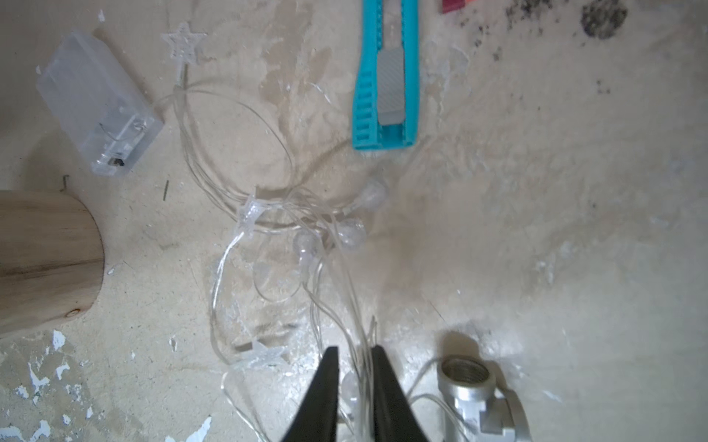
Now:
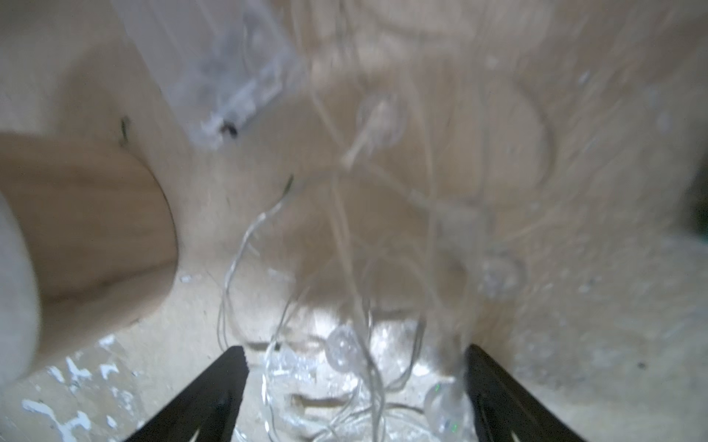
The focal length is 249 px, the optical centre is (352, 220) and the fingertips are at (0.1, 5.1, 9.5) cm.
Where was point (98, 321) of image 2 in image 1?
[40, 296]
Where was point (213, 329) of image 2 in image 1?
[132, 303]
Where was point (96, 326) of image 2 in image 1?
[38, 297]
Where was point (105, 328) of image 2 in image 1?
[47, 303]
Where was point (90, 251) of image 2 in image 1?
[32, 247]
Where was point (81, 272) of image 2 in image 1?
[26, 257]
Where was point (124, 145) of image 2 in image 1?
[63, 190]
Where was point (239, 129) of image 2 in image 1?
[124, 160]
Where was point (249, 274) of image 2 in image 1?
[149, 253]
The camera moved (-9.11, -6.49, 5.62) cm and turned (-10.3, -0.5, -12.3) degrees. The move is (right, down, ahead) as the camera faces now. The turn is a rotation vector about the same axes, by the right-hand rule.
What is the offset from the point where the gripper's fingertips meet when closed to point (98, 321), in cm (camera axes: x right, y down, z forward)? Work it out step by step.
Match in image 1: (40, 296)
Lens distortion: small
With the camera's turn undone = (40, 296) rotated by (10.3, 0.5, 12.3) degrees = (46, 184)
Disparity in y = 184 − 321 = -137 px
Pixels from centre = 184 − 220 = -36 px
Depth = (focal length × move down − pixels from centre × move ahead) ÷ disparity = (249 × (-6.49) − (-36) × 5.62) ÷ (-137) = (-1616.01 − (-202.32)) ÷ (-137) = -1413.69 ÷ (-137) = 10.3 cm
Right of the camera ≈ -10.6 cm
Down from the camera ≈ 4.0 cm
From the fingertips = (right, down, depth) − fingertips = (-10.6, 4.0, 10.3) − (0.1, 5.1, 9.5) = (-10.7, -1.1, 0.8) cm
Is that point where the fingertips would close? no
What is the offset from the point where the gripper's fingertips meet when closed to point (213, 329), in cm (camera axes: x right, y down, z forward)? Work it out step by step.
Match in image 1: (132, 303)
Lens distortion: small
With the camera's turn undone = (132, 303) rotated by (10.3, 0.5, 12.3) degrees = (134, 209)
Disparity in y = 209 − 329 = -120 px
Pixels from centre = 209 − 220 = -11 px
Depth = (focal length × move down − pixels from centre × move ahead) ÷ disparity = (249 × (-6.49) − (-11) × 5.62) ÷ (-120) = (-1616.01 − (-61.82)) ÷ (-120) = -1554.19 ÷ (-120) = 13.0 cm
Right of the camera ≈ -7.3 cm
Down from the camera ≈ 5.3 cm
From the fingertips = (right, down, depth) − fingertips = (-7.3, 5.3, 13.0) − (0.1, 5.1, 9.5) = (-7.4, 0.2, 3.5) cm
Is that point where the fingertips would close? no
